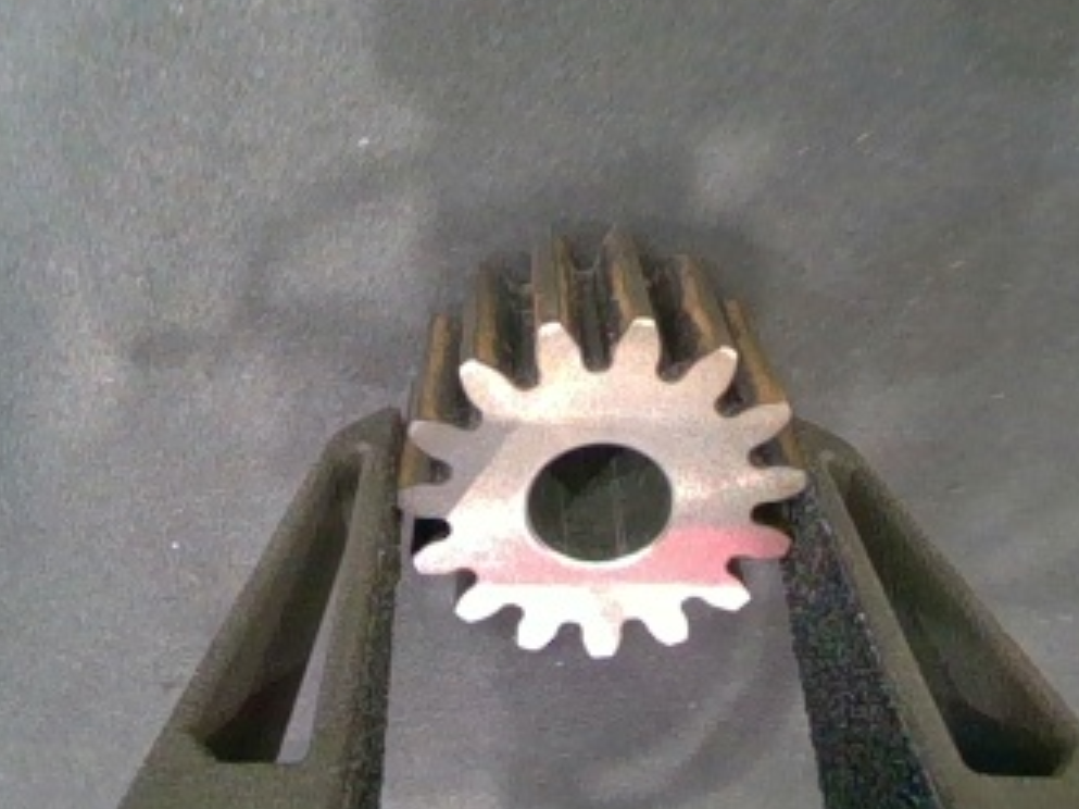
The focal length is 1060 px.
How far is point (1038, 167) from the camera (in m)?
0.12
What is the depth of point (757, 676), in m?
0.16
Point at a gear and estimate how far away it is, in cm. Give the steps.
Pixel: (601, 406)
Opposite edges: (402, 486), (788, 405)
Span in the image = √((788 − 402)² + (486 − 405)²) = 394 px
Real span ≈ 4.0 cm
Distance from the camera = focal length × real span / span in the image = 1060 × 4.0 / 394 = 10.8 cm
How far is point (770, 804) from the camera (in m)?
0.18
